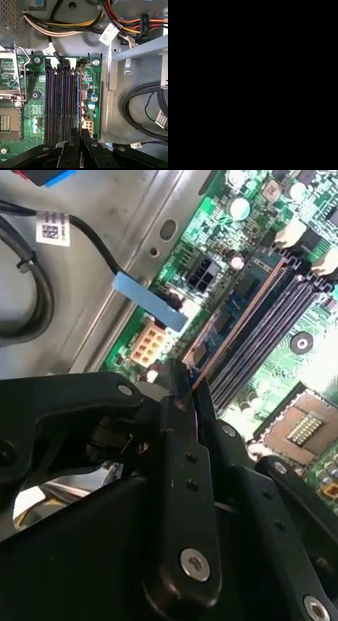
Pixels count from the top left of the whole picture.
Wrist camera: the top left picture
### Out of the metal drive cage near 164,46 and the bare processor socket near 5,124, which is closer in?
the metal drive cage

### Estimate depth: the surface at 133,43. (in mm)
169 mm

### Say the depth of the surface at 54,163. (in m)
0.101 m

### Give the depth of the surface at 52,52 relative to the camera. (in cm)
19.5 cm

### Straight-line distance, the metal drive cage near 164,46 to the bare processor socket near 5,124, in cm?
18.8 cm

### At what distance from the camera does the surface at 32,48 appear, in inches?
7.8 in

